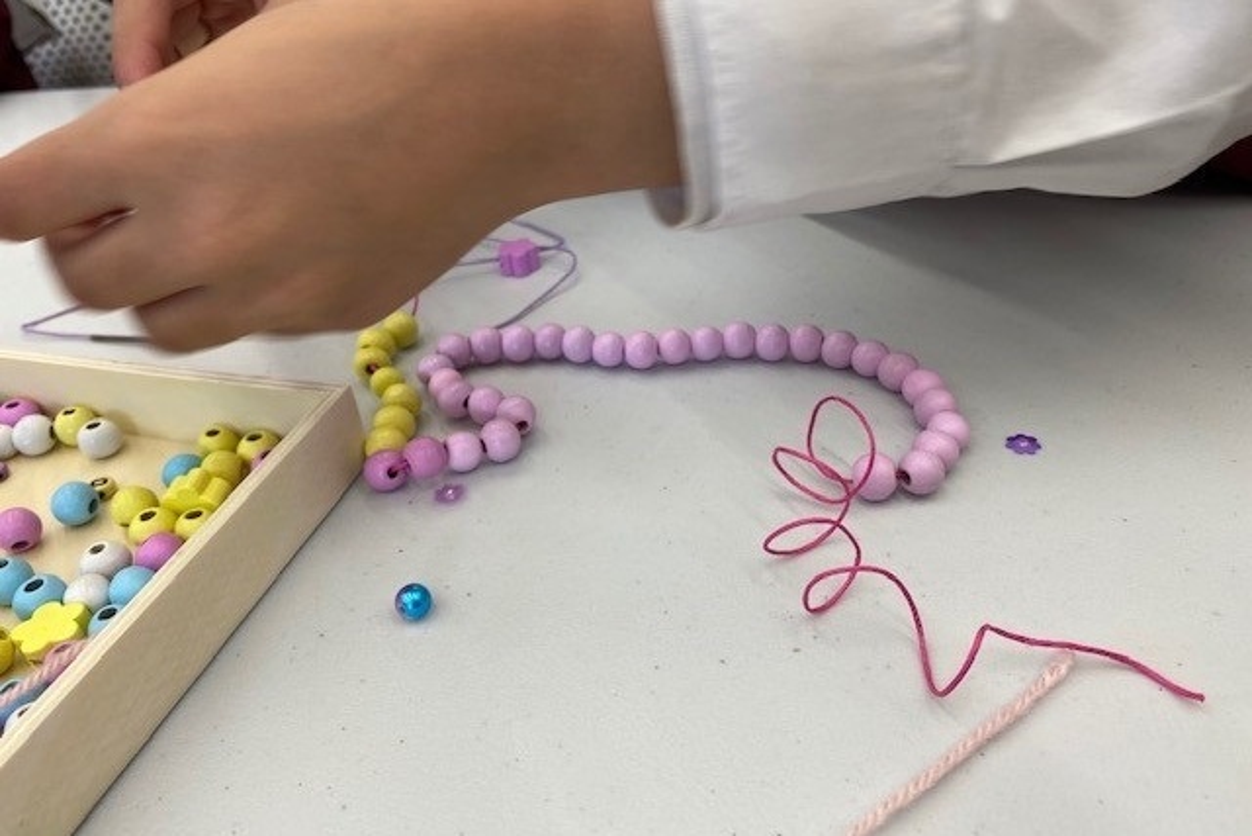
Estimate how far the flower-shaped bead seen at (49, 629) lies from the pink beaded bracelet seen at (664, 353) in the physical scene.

around 0.160 metres

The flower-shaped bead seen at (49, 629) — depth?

around 0.354 metres

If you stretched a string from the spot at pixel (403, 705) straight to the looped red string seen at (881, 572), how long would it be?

around 0.103 metres

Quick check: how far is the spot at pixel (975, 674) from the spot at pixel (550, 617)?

around 0.088 metres

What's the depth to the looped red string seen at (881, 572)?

around 0.342 metres

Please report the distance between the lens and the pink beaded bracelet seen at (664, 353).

around 0.411 metres

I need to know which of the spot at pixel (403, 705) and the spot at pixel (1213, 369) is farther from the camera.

the spot at pixel (1213, 369)

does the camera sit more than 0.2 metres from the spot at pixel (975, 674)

yes

